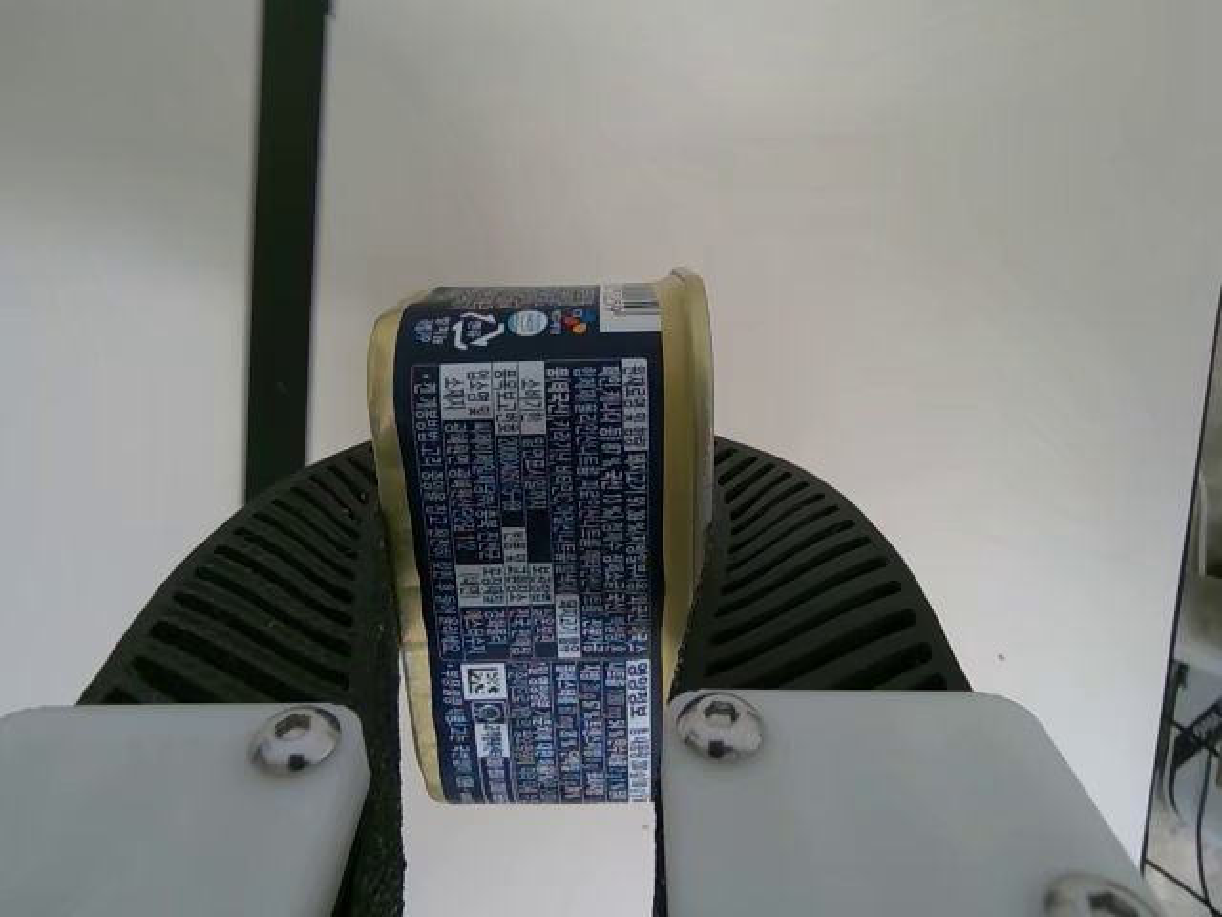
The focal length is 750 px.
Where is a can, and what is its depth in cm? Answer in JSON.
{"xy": [541, 415], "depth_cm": 9.9}
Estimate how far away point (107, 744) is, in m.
0.06
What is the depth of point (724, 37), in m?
0.23
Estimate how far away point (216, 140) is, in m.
0.21
